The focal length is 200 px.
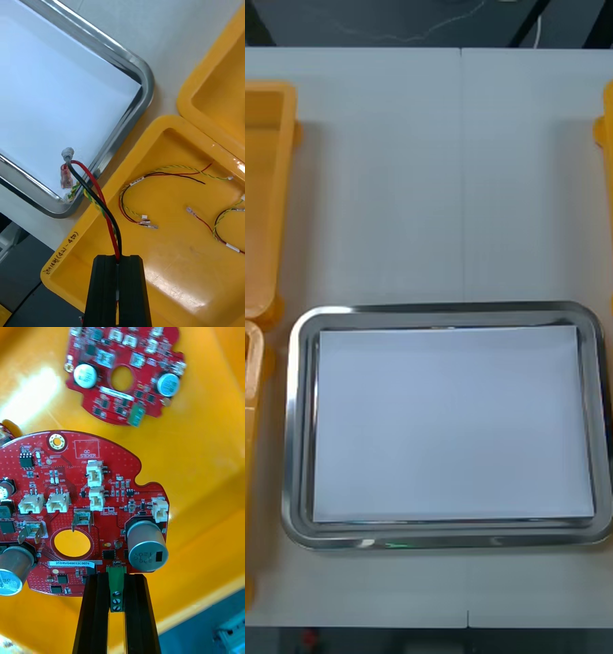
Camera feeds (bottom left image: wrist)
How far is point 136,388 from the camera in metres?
0.166

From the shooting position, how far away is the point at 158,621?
20.3cm

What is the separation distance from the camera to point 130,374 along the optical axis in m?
0.163

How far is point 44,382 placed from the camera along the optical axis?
0.164m

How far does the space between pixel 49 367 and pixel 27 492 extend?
0.387 feet

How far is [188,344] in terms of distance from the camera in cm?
16.1

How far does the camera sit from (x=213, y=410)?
185mm

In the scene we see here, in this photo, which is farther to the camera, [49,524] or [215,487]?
[215,487]

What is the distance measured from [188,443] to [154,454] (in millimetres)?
34

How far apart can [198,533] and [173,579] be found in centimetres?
6.1

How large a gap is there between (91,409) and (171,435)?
0.255ft

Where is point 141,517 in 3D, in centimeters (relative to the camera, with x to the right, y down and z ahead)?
(1.2, 1.6, 10.1)

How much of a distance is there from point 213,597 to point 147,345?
22.8 centimetres

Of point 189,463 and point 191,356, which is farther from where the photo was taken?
point 189,463

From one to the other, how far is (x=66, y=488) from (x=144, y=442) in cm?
11.6

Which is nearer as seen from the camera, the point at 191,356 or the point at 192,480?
the point at 191,356

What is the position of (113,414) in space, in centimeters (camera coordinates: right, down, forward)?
(-0.3, -6.2, 17.6)

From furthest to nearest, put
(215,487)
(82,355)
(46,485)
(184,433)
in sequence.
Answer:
(215,487)
(184,433)
(82,355)
(46,485)

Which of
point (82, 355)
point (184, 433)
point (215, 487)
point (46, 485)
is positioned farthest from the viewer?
point (215, 487)

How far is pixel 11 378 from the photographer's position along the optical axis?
0.160 m

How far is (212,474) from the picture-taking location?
210mm

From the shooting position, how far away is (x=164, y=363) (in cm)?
15.7

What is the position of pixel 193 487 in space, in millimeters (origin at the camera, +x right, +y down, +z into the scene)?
(81, 2, 214)
